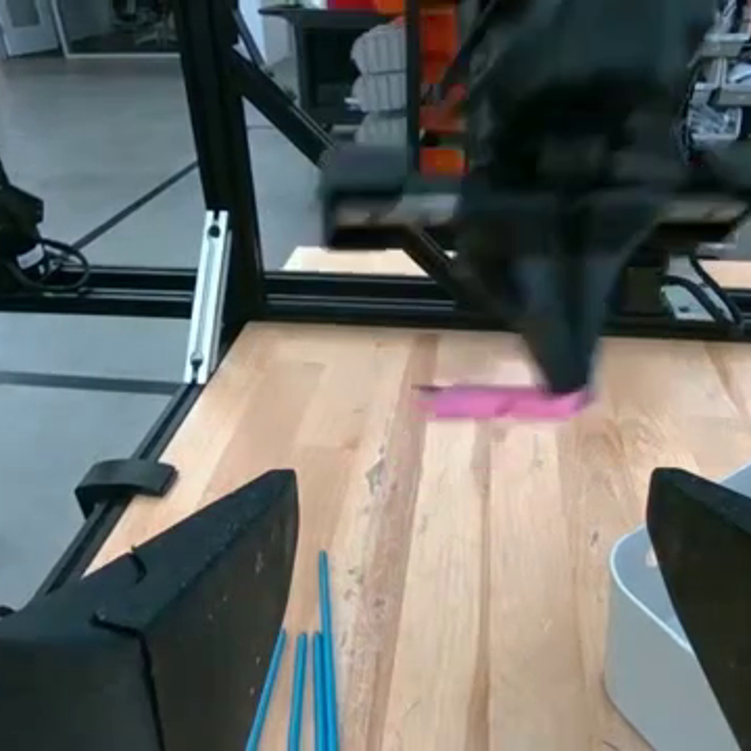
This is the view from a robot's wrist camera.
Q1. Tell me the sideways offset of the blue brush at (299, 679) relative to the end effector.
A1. 6.4 centimetres to the left

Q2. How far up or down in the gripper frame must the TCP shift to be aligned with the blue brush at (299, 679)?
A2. 19.6 centimetres down

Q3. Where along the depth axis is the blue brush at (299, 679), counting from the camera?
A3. 32.8 centimetres

